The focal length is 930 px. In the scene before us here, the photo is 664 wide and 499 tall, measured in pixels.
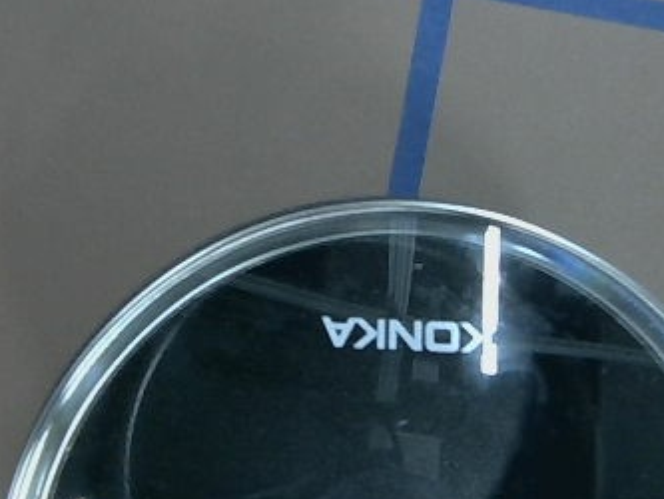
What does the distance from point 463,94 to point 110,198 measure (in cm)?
11.7

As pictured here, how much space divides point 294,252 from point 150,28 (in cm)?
10.3

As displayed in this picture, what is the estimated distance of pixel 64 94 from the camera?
0.290 metres

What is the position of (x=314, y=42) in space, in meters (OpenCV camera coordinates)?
(-0.006, -0.066, 0.292)

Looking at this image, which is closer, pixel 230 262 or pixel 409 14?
pixel 230 262

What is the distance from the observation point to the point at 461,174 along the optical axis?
0.296 metres

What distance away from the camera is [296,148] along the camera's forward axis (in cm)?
29.4

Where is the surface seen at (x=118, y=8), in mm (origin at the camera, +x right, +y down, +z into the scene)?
(-68, -76, 289)

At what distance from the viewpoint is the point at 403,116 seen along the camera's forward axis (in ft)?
0.966

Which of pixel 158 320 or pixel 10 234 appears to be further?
pixel 10 234

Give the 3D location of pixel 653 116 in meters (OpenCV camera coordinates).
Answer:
(0.104, -0.043, 0.297)

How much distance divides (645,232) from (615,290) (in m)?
0.078

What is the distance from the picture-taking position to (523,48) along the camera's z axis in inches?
11.60

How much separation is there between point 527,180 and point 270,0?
0.330ft

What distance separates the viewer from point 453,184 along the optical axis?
29.6cm

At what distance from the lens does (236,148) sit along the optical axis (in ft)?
0.961

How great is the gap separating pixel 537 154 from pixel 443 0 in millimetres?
58

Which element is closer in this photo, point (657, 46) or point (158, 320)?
point (158, 320)

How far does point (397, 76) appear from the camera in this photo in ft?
0.963

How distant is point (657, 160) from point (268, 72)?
0.422 ft

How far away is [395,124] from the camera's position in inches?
11.59
